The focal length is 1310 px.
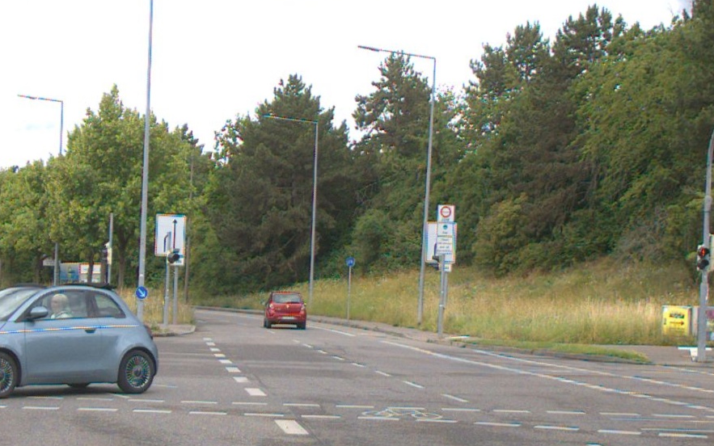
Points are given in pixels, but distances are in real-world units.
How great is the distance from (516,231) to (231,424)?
59867 millimetres

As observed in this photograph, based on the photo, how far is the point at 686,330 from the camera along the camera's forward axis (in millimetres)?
39491

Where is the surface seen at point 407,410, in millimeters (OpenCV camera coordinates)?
(639, 2305, 16848)

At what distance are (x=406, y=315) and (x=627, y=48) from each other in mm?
19712

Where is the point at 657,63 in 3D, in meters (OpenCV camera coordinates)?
(13.42, -6.83, 61.15)

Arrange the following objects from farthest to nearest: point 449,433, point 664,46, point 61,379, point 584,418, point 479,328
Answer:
point 664,46 → point 479,328 → point 61,379 → point 584,418 → point 449,433

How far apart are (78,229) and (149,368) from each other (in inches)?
1691

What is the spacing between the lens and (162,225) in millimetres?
52758

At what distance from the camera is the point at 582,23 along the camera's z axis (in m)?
72.5

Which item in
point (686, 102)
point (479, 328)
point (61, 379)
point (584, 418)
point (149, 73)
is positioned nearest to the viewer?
point (584, 418)

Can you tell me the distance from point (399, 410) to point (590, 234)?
182ft

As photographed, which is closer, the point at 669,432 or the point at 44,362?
the point at 669,432

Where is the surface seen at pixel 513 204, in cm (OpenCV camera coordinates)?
(858, -94, 7418)

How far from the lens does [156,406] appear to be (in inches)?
646

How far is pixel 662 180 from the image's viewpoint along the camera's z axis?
69.2m

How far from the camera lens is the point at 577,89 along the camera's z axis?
6405cm

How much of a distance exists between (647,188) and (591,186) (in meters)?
9.38

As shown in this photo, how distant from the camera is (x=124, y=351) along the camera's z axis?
18554mm

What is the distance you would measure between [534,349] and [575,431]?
2199 centimetres

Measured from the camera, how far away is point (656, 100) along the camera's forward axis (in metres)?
67.2

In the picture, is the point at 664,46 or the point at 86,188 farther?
the point at 664,46

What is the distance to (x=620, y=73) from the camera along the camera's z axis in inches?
2408

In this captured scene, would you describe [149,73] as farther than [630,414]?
Yes
